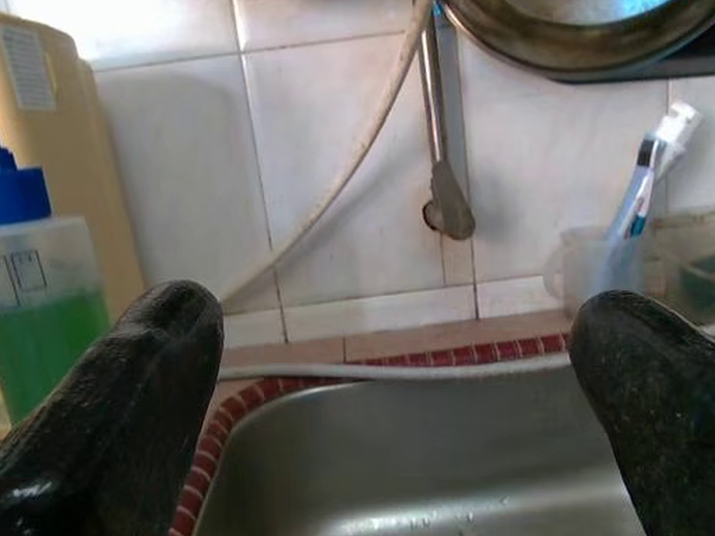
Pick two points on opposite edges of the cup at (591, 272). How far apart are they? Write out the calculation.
Real size ≈ 8.6 cm
Edge pixels: (545, 272), (644, 272)
Size in pixels = 644 - 545 = 99 px
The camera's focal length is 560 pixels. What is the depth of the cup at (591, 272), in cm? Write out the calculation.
Depth = focal length · real size / size in pixels = 560 · 8.6 / 99 = 48.6 cm
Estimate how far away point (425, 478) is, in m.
0.495
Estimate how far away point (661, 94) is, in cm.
52.0
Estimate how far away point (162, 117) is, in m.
0.508
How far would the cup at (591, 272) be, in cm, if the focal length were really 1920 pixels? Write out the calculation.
Depth = focal length · real size / size in pixels = 1920 · 8.6 / 99 = 166.8 cm
